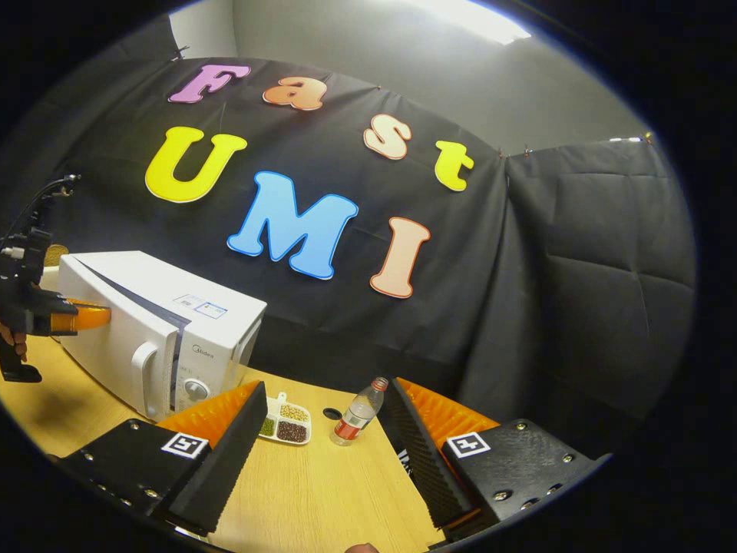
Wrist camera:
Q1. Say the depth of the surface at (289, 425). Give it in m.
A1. 0.41 metres.

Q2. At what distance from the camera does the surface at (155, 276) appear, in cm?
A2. 36 centimetres.

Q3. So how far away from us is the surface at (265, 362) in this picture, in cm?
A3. 70 centimetres.

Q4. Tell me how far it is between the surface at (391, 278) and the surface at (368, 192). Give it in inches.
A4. 13 inches.

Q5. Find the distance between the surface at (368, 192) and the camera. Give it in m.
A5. 0.78 metres.

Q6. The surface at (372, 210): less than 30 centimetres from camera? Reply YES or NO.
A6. NO.

